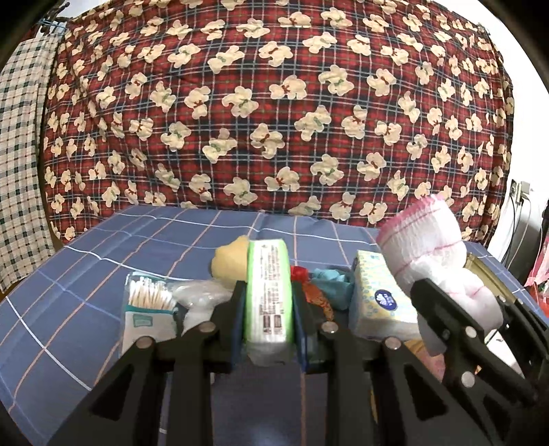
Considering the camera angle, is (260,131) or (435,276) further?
(260,131)

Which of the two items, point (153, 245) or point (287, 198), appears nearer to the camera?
point (153, 245)

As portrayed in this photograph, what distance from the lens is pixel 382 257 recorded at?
9.52 inches

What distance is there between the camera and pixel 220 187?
467 mm

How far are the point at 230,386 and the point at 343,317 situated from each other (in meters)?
0.146

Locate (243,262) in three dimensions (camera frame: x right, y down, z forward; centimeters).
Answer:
(-2.8, 3.2, 23.5)

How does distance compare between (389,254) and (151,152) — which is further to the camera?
(151,152)

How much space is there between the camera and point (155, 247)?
321 millimetres

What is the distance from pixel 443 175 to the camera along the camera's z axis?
1.369 ft

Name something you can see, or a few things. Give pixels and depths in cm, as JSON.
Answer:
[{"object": "green tissue pack", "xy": [268, 292], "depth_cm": 10.4}, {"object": "blue checked tabletop", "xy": [144, 240], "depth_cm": 33.6}]

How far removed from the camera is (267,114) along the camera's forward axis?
0.377m

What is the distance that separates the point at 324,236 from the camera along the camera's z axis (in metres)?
0.415

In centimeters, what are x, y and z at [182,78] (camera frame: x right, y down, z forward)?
(-19.2, -34.8, 34.0)

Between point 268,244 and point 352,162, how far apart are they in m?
0.387

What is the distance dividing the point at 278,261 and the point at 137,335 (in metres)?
0.129

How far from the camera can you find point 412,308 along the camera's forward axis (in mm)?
159

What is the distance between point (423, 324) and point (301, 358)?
82mm

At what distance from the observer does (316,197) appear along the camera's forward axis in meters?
0.470
